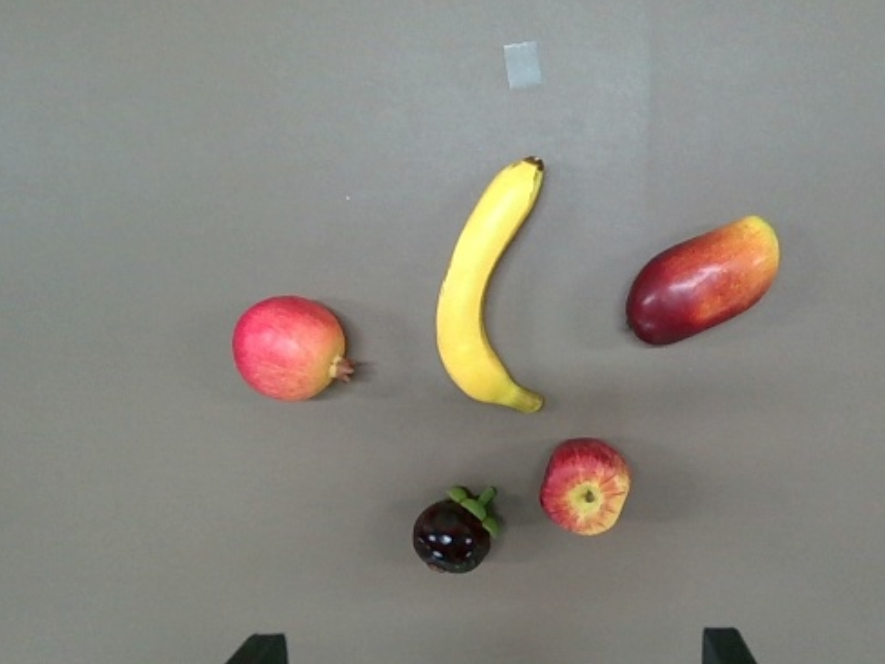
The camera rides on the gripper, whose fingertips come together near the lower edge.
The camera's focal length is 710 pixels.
The estimated depth of the apple at (588, 478) from the camera is 51 centimetres.
The estimated depth of the banana from the camera is 52 centimetres.
From the hand camera's perspective, the banana is offset from the gripper centerline by 4 centimetres up.
From the hand's current position, the banana is to the left.
To reach the apple at (588, 478), the hand has to go right.
